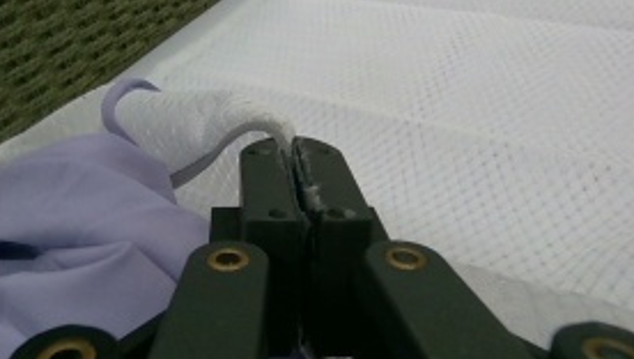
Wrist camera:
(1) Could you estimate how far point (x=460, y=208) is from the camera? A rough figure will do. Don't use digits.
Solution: two hundred thirty millimetres
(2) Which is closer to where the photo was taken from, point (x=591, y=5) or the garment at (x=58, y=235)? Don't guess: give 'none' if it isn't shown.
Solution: the garment at (x=58, y=235)
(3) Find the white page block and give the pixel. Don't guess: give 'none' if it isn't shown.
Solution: none
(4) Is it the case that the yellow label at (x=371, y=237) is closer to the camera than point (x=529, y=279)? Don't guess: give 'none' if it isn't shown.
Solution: none
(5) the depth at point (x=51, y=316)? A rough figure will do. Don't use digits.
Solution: ninety-one millimetres
